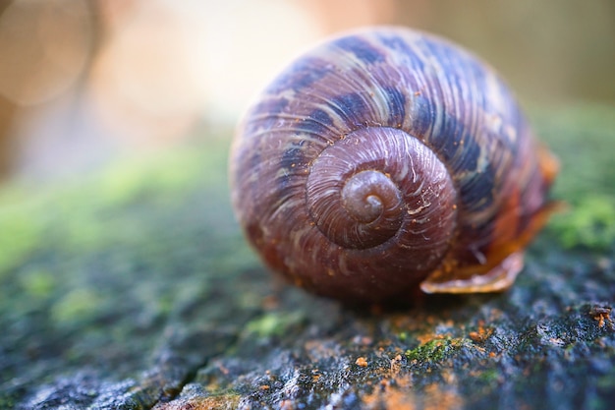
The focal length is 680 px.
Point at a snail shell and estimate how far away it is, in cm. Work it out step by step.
Position in the image: (390, 169)
Edge pixels: (231, 154), (546, 187)
Apparent size = √((546 - 231)² + (187 - 154)²) = 317 px
True size ≈ 3.0 cm
Distance from the camera = focal length · true size / apparent size = 680 · 3.0 / 317 = 6.4 cm
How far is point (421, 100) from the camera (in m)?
0.064
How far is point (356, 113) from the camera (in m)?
0.063
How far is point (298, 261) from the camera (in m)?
0.065
